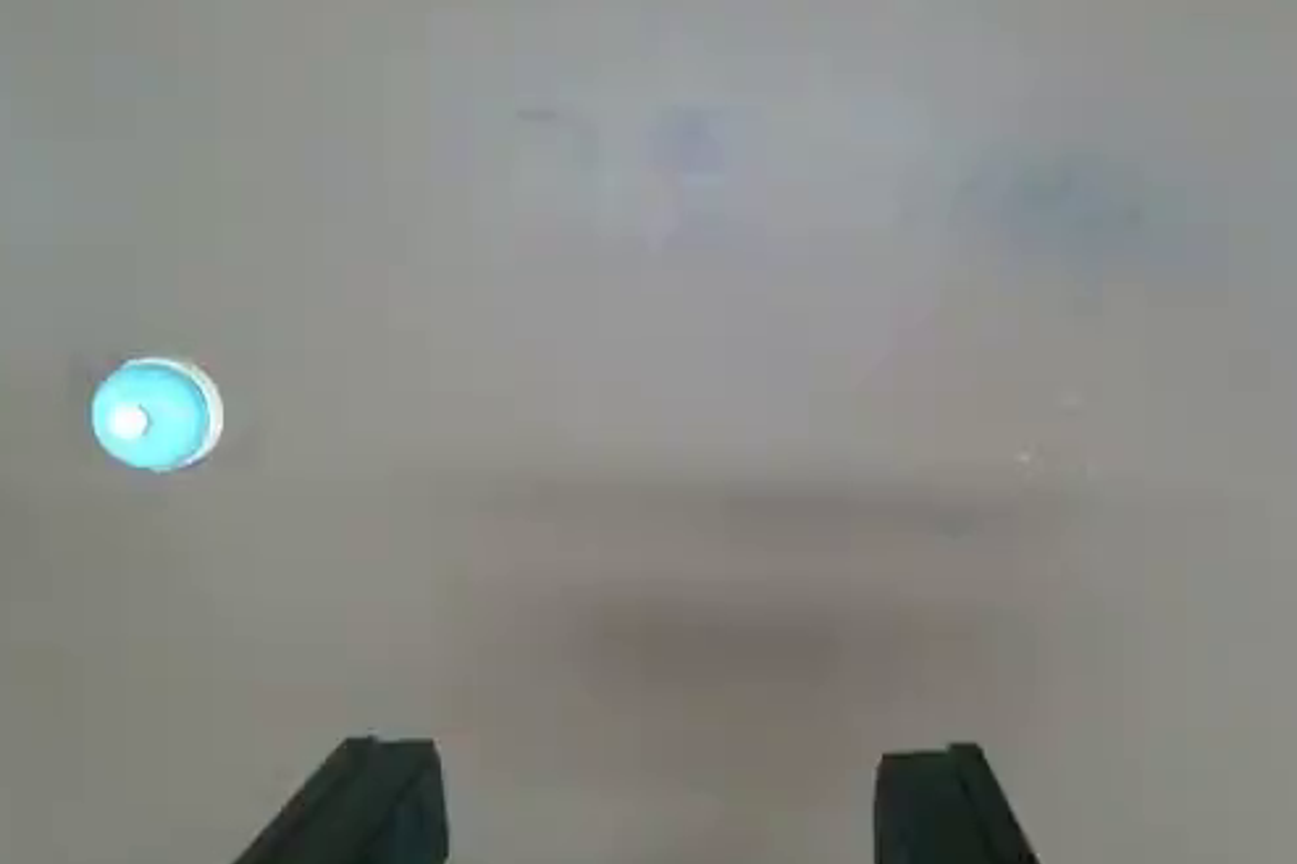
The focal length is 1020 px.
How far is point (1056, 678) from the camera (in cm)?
60.2
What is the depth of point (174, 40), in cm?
54.5
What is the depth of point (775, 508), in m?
0.585
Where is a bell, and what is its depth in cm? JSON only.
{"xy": [156, 416], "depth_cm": 54.3}
